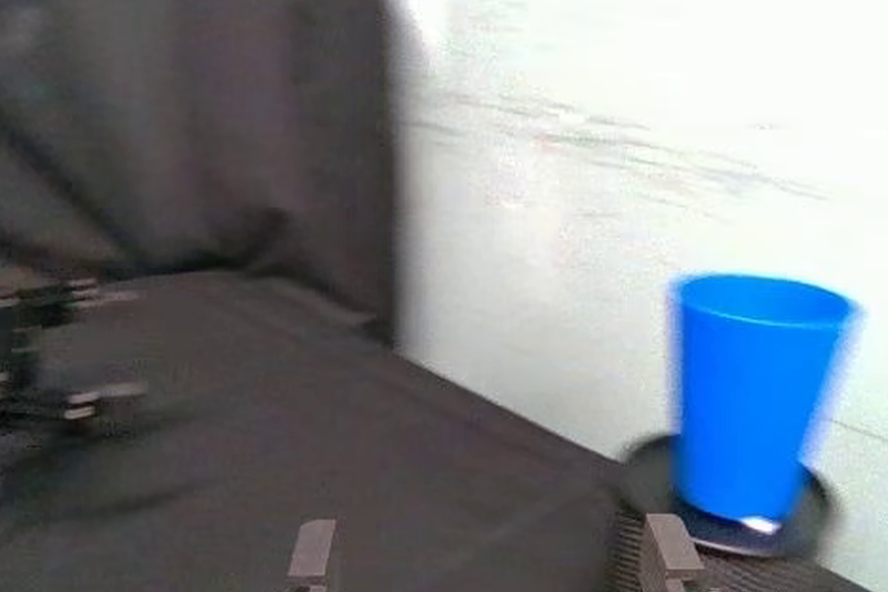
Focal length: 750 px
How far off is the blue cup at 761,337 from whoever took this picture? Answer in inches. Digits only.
9.7
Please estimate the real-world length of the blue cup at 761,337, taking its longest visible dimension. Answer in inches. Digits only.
3.7
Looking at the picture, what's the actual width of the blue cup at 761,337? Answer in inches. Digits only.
1.9
